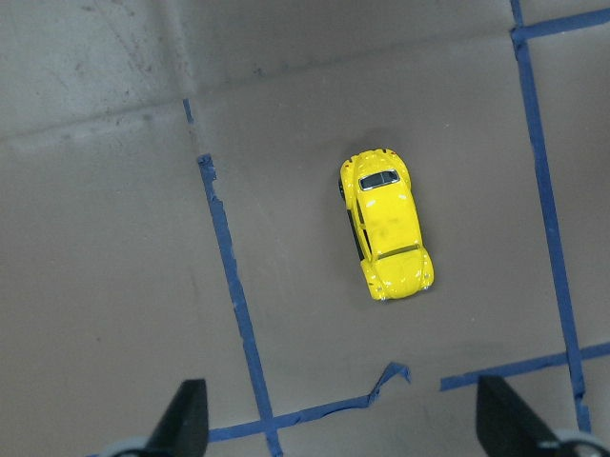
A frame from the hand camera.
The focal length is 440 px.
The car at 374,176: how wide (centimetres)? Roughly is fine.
roughly 5 centimetres
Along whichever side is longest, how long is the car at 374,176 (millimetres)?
roughly 106 millimetres
